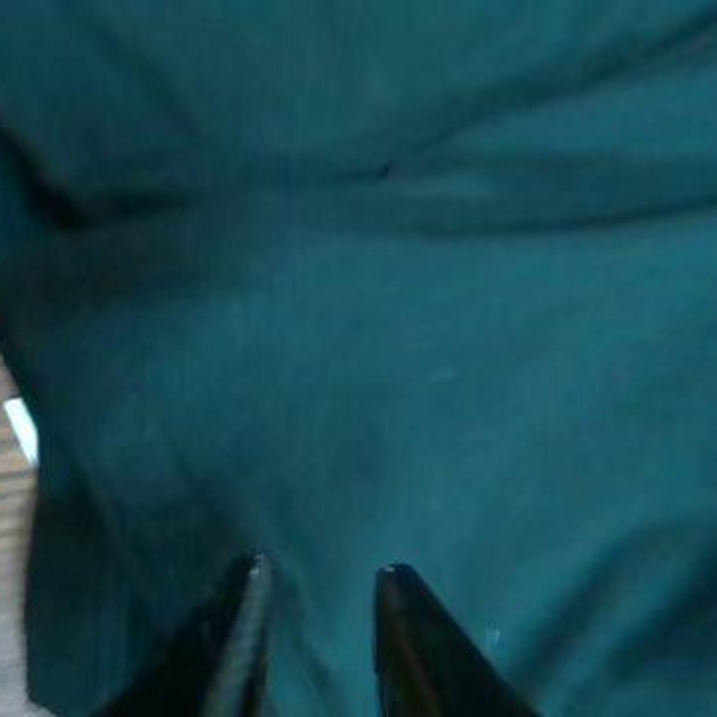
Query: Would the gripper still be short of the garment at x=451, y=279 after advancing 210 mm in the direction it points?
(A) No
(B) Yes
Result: (A)
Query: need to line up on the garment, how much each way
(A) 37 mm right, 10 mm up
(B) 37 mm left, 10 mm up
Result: (A)
